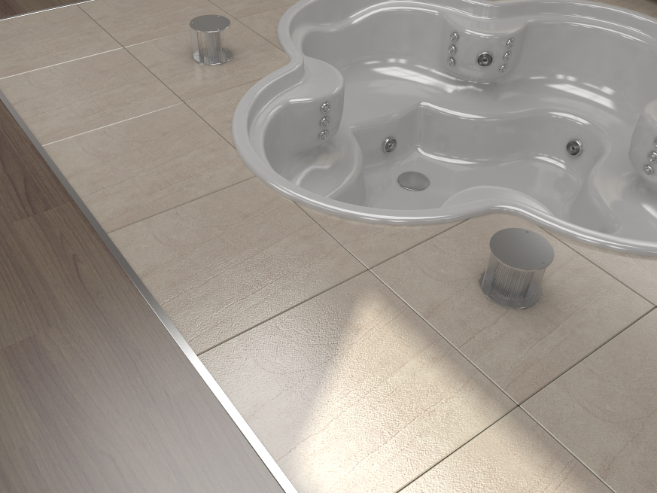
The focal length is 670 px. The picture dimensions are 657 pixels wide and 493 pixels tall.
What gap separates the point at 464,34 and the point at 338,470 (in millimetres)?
2223

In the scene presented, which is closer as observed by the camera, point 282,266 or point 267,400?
point 267,400

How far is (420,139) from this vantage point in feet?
10.6

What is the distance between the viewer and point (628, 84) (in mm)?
3030

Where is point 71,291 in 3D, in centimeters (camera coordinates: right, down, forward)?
(-62, 11, 160)

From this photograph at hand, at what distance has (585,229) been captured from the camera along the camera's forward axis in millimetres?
1818

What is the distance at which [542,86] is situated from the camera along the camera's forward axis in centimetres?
320

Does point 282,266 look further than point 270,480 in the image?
Yes

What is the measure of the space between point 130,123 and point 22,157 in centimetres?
35

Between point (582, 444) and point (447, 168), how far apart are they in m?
1.98

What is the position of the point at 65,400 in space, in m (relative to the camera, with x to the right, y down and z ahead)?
(-0.54, 0.32, 1.37)

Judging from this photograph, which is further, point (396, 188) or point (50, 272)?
point (396, 188)

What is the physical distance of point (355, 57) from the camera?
3.22 metres

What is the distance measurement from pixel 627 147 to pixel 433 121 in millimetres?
849

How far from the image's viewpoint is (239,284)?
5.38ft

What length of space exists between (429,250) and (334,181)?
3.10 feet

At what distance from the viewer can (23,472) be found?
1.25m

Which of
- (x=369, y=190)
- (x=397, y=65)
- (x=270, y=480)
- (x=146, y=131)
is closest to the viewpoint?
(x=270, y=480)

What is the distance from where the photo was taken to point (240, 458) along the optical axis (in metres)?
1.29

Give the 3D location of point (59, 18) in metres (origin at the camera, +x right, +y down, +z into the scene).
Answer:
(-1.11, -0.94, 2.75)

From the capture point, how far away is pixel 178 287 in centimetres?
162

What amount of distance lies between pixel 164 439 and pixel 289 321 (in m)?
0.40

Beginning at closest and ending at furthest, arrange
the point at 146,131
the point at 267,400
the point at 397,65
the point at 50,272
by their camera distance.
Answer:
the point at 267,400, the point at 50,272, the point at 146,131, the point at 397,65
